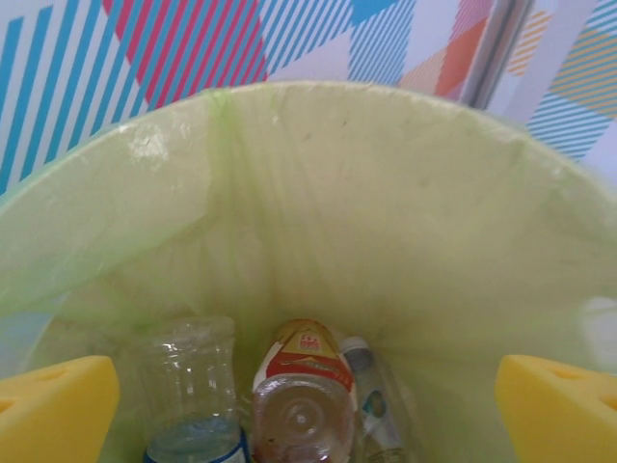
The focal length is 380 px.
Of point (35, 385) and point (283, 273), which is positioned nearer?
point (35, 385)

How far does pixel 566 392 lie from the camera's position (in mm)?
70

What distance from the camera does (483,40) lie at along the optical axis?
490 millimetres

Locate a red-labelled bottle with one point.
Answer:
(304, 382)

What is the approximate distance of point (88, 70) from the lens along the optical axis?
0.182 m

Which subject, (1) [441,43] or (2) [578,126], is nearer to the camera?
(1) [441,43]

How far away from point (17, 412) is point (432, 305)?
0.237 meters

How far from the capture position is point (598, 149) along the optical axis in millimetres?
503

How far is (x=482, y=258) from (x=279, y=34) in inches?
7.50

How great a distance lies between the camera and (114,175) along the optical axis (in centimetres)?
16.9

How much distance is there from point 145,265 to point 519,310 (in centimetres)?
20.1

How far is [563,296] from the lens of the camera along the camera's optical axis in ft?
0.537

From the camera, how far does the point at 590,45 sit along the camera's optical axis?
1.453 ft

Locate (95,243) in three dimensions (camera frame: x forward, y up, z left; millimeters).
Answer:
(172, -5, 95)

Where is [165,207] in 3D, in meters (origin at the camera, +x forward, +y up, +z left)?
(0.195, 0.013, 0.071)

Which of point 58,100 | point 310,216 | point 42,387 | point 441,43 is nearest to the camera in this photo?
point 42,387

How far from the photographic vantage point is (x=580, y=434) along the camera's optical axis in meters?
0.066

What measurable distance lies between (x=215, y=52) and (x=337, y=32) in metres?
0.112
